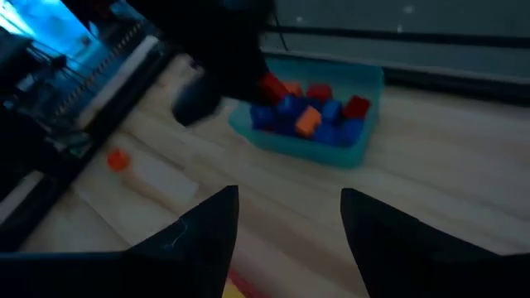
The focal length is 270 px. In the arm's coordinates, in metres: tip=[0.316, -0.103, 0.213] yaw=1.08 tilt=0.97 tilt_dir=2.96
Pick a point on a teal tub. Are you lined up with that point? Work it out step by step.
Teal tub: at (354, 79)
Going straight down, the gripper lands at: (363, 269)
Offset right in the picture: about 0.034 m, after correcting for the viewing angle (in raw pixels, the point is left of the landing spot)
Offset up in the picture: about 0.231 m
Picture right, in the arm's axes = (cos(yaw), sin(yaw)) = (cos(1.08), sin(1.08)) = (0.471, 0.882)
Picture up, in the arm's axes = (-sin(yaw), cos(yaw)) = (-0.882, 0.471)
Move = offset right * picture right + offset up * picture up = 0.034 * (0.471, 0.882) + 0.231 * (-0.882, 0.471) = (-0.188, 0.139) m
Target = tip + move = (0.316, -0.103) + (-0.188, 0.139) = (0.128, 0.036) m
Distance to move = sqrt((-0.188)^2 + 0.139^2) = 0.234 m
Lined up (within 0.02 m)? 0.234 >= 0.02, so no
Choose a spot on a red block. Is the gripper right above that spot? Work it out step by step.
Red block: at (356, 110)
Going straight down, the gripper lands at: (363, 269)
Offset right in the picture: about 0.028 m, after correcting for the viewing angle (in raw pixels, the point is left of the landing spot)
Offset up in the picture: about 0.192 m
Picture right, in the arm's axes = (cos(yaw), sin(yaw)) = (cos(1.08), sin(1.08)) = (0.471, 0.882)
Picture up, in the arm's axes = (-sin(yaw), cos(yaw)) = (-0.882, 0.471)
Move = offset right * picture right + offset up * picture up = 0.028 * (0.471, 0.882) + 0.192 * (-0.882, 0.471) = (-0.156, 0.115) m
Target = tip + move = (0.316, -0.103) + (-0.156, 0.115) = (0.160, 0.012) m
Distance to move = sqrt((-0.156)^2 + 0.115^2) = 0.194 m
Lined up (within 0.02 m)? 0.194 >= 0.02, so no
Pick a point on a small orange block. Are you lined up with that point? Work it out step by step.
Small orange block: at (310, 120)
Going straight down, the gripper lands at: (363, 269)
Offset right in the picture: about -0.030 m
Offset up in the picture: about 0.175 m
Picture right, in the arm's axes = (cos(yaw), sin(yaw)) = (cos(1.08), sin(1.08)) = (0.471, 0.882)
Picture up, in the arm's axes = (-sin(yaw), cos(yaw)) = (-0.882, 0.471)
Move = offset right * picture right + offset up * picture up = -0.030 * (0.471, 0.882) + 0.175 * (-0.882, 0.471) = (-0.168, 0.056) m
Target = tip + move = (0.316, -0.103) + (-0.168, 0.056) = (0.148, -0.047) m
Distance to move = sqrt((-0.168)^2 + 0.056^2) = 0.177 m
Lined up (within 0.02 m)? 0.177 >= 0.02, so no
